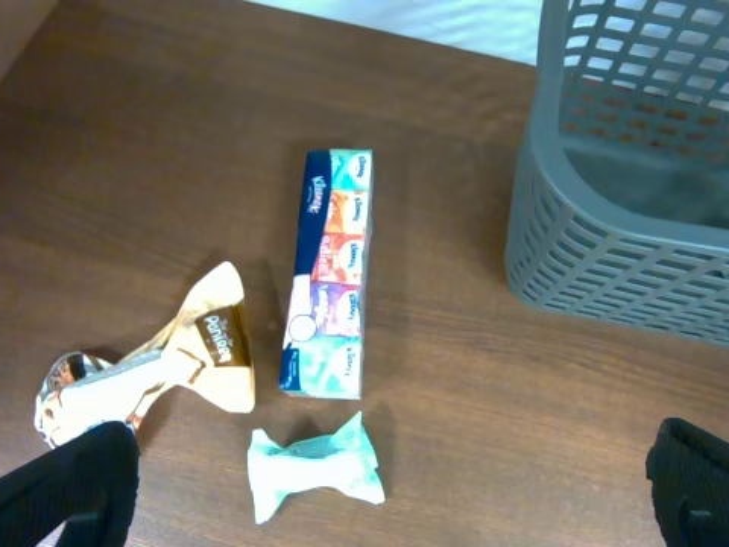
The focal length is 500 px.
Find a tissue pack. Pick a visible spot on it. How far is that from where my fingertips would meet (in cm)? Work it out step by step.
Where the fingertips would meet: at (409, 449), depth ≈ 9.5 cm
Tissue pack: at (324, 327), depth ≈ 47.1 cm
Forward = object depth - fingertip depth = 47.1 - 9.5 = 37.6 cm
Right of the fingertips ≈ -8.5 cm
Down from the fingertips ≈ 1.7 cm
Total distance = √(forward² + right² + down²) = √(37.6² + (-8.5)² + 1.7²) = 38.6 cm
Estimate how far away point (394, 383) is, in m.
0.51
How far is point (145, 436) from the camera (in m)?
0.48
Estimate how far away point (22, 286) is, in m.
0.52
